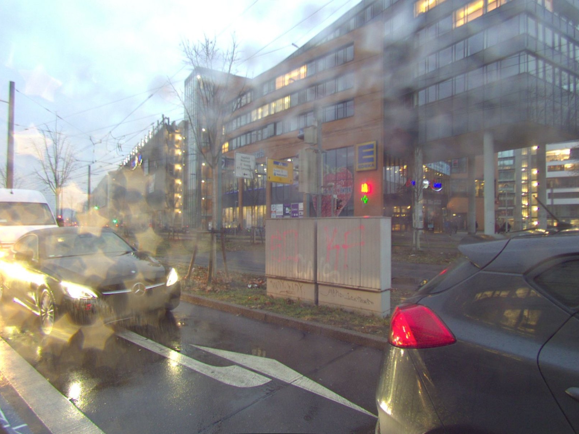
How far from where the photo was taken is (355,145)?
1605 inches

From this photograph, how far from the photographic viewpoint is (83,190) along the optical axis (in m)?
47.4

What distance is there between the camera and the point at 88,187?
50655 millimetres

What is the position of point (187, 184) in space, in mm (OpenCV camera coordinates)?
(-19319, -5894, 68084)

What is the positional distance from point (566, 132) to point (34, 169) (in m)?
41.9

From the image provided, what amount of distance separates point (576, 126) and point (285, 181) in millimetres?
24234

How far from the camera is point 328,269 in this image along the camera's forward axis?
19.2ft

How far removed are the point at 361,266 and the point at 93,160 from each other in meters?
24.1

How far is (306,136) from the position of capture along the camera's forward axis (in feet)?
30.3

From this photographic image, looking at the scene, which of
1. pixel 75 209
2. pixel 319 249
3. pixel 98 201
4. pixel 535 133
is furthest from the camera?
pixel 75 209

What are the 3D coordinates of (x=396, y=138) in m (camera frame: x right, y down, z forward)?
(12.07, -8.61, 41.34)

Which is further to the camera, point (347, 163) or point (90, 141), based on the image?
point (347, 163)

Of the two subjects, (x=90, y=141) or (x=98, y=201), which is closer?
(x=90, y=141)

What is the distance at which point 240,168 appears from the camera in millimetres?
30113

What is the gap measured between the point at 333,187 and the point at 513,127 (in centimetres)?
3035

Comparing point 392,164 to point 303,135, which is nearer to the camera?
point 303,135

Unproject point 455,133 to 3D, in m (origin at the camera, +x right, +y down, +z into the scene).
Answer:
(15.83, -7.76, 35.16)

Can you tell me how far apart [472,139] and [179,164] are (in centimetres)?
5934

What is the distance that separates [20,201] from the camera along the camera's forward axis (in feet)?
33.3

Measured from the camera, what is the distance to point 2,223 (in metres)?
9.24

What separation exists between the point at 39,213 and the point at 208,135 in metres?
6.89

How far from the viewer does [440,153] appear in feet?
143

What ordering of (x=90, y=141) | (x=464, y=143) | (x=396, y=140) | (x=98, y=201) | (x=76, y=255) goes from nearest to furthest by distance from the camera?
(x=76, y=255) < (x=90, y=141) < (x=464, y=143) < (x=396, y=140) < (x=98, y=201)
